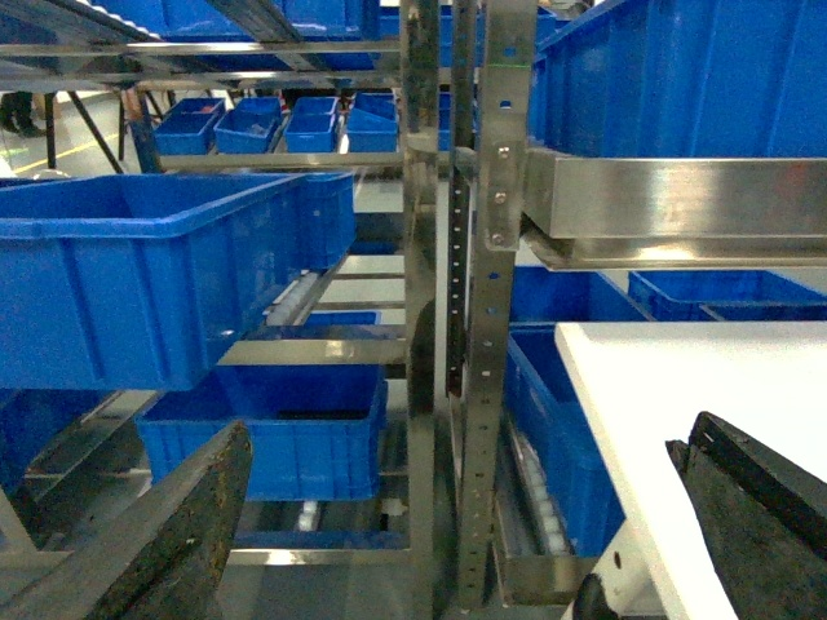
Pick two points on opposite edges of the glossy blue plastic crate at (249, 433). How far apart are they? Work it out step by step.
Physical size ≈ 41.1 cm
Endpoints: (140, 433), (377, 433)
Size in pixels = 377 - 140 = 237 px
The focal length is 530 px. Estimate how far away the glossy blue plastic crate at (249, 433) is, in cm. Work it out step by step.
Distance = focal length × physical size / size in pixels = 530 × 41.1 / 237 = 91.9 cm
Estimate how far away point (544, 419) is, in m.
0.833
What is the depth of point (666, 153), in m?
0.467
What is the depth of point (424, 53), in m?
0.524
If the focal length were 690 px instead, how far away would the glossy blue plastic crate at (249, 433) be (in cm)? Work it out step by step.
Distance = focal length × physical size / size in pixels = 690 × 41.1 / 237 = 119.7 cm
